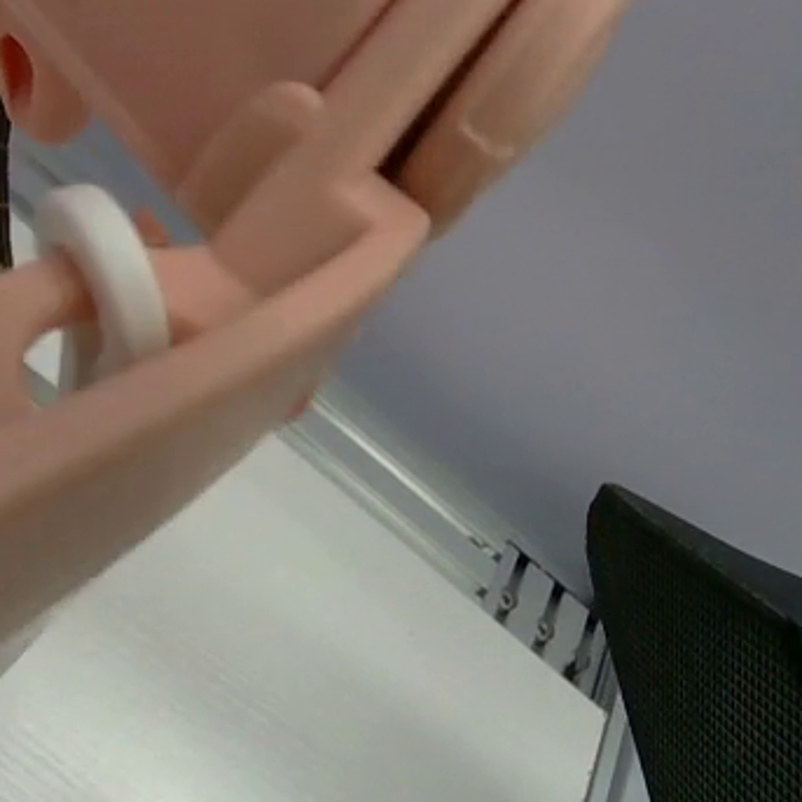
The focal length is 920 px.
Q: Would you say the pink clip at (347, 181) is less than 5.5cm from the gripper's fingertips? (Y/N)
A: N
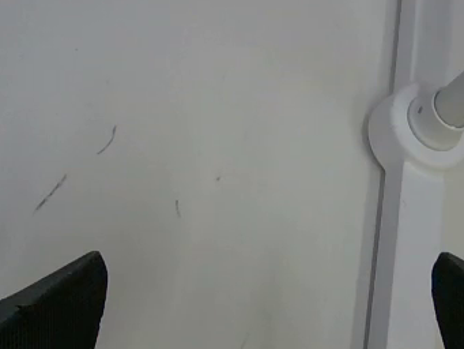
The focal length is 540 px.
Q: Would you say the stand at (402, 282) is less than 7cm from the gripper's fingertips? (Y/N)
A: N
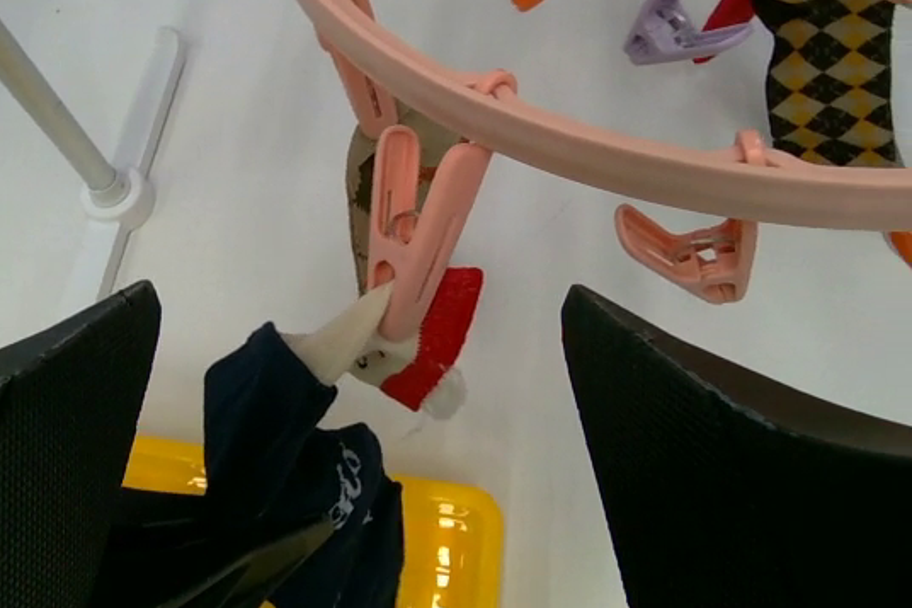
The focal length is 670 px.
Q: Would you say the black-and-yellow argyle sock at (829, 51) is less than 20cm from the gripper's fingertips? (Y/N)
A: N
